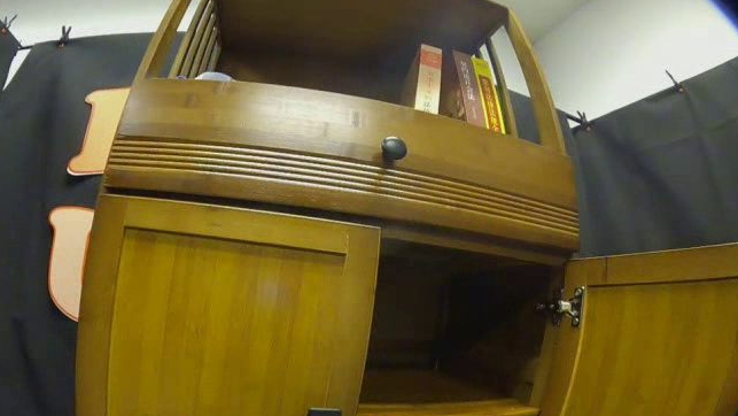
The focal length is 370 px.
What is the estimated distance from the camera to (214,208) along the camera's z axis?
314 mm

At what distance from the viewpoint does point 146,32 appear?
885 mm

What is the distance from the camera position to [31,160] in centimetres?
66.6

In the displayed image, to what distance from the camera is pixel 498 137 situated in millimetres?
445

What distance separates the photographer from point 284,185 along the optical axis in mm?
344

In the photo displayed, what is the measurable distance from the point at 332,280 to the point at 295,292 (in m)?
0.04

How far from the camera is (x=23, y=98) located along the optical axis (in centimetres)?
67.6

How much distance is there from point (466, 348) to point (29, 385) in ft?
3.52

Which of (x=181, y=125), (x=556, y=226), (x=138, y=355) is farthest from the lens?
(x=556, y=226)

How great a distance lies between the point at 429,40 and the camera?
0.76m

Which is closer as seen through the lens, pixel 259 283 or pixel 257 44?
pixel 259 283

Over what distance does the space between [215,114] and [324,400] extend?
1.145 ft

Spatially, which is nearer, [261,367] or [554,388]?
[261,367]

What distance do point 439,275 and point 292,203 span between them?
1.491 feet

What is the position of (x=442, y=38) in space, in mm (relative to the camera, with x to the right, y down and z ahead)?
(192, -433, 746)

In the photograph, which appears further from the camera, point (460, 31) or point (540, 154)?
point (460, 31)

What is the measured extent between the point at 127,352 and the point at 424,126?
410 millimetres

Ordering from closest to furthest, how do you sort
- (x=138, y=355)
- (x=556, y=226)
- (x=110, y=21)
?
(x=138, y=355) < (x=556, y=226) < (x=110, y=21)

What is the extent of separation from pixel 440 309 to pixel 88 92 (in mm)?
1090

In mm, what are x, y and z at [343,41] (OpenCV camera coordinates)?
(-31, -440, 781)

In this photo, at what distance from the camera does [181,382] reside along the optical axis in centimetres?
26.5

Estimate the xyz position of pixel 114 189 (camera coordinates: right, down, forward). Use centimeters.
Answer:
(-24.1, -3.0, 29.3)

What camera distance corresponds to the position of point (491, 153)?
0.43 meters
